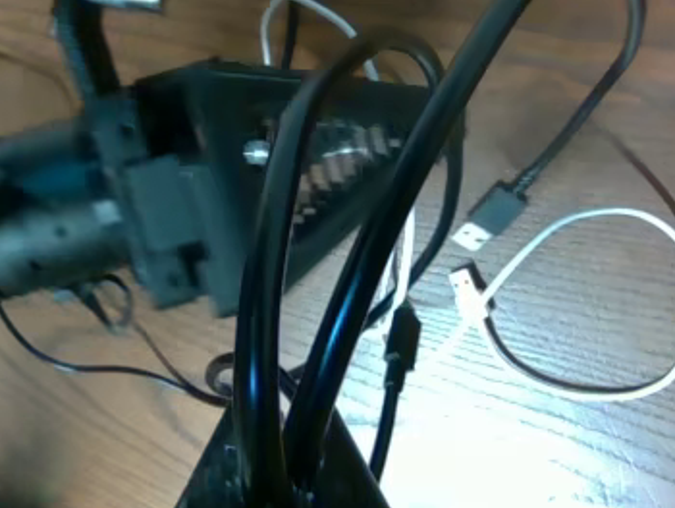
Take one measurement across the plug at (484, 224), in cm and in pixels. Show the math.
True span ≈ 3.6 cm
Edges: (466, 247), (513, 191)
Span in pixels = √((513 − 466)² + (247 − 191)²) = 73 px
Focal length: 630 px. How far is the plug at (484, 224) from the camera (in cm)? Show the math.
Depth = focal length × true span ÷ span in pixels = 630 × 3.6 ÷ 73 = 31.1 cm
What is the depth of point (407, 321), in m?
0.333
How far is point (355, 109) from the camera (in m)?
0.168
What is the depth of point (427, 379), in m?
0.337
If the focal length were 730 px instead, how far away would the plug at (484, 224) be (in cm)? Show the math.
Depth = focal length × true span ÷ span in pixels = 730 × 3.6 ÷ 73 = 36.0 cm
